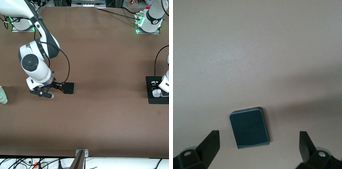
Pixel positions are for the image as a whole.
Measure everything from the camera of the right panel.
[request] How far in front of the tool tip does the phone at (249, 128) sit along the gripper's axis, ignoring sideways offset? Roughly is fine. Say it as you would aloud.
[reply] five inches
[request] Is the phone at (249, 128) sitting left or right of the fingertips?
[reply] left
